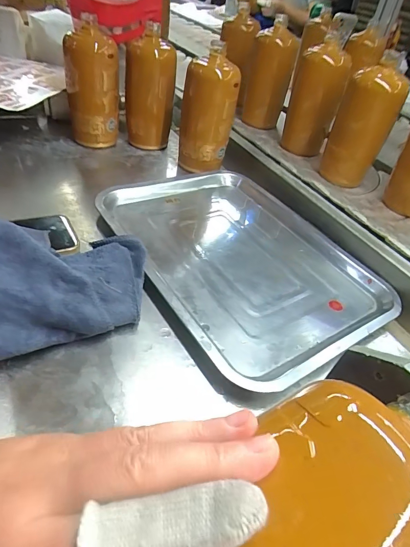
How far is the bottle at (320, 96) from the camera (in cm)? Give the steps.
Opposite edges: (339, 18), (299, 155)
Physical span: about 25.9 cm
Span in the image = sqrt((339 - 299)^2 + (155 - 18)^2) = 143 px
Focal length: about 350 px
Depth = focal length * physical span / span in the image = 350 * 25.9 / 143 = 63.4 cm
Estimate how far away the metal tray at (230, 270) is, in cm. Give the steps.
Opposite edges: (126, 185), (284, 389)
Physical span: about 33.4 cm
Span in the image = sqrt((284 - 126)^2 + (389 - 185)^2) = 258 px
Depth = focal length * physical span / span in the image = 350 * 33.4 / 258 = 45.3 cm
